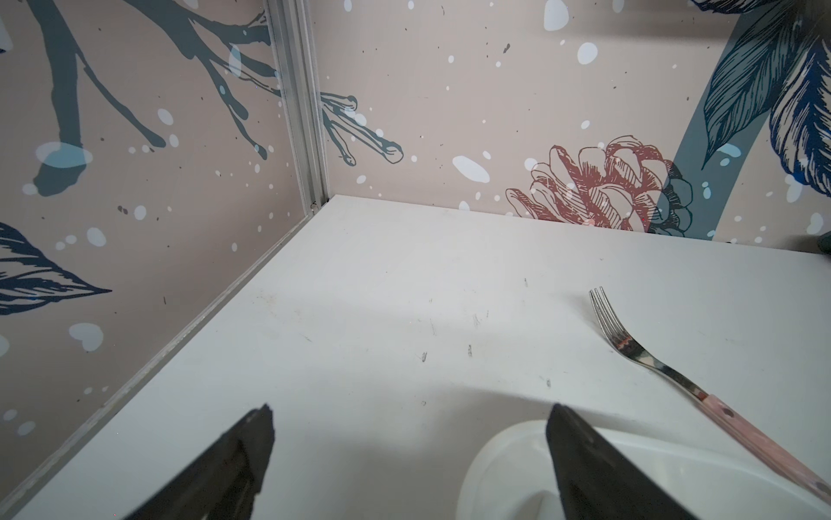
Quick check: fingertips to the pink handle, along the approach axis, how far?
6.7 cm
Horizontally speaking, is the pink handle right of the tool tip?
yep
